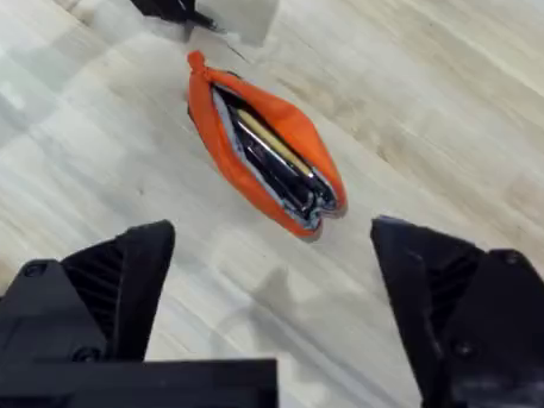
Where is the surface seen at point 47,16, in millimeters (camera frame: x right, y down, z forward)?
(-295, -247, 566)

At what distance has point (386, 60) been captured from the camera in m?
0.54

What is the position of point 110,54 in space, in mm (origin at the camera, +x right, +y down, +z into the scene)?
(-208, -193, 556)

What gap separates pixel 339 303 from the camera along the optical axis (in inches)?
19.93

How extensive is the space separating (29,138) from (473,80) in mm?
557

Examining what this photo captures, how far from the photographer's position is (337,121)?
0.53 meters

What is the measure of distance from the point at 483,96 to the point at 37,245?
0.57 meters

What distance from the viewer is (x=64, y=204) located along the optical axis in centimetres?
53.3

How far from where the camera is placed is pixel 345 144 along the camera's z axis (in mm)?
530

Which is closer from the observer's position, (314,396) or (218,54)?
(314,396)

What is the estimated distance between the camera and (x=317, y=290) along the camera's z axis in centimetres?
50.9

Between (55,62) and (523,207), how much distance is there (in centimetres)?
60.5

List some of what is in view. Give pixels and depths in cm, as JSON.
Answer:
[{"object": "yellow pen", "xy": [275, 142], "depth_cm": 49.0}]

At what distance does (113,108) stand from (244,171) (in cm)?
20.1

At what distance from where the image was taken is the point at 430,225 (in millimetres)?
513

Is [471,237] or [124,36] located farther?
[124,36]

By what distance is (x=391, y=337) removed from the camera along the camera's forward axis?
1.639 ft
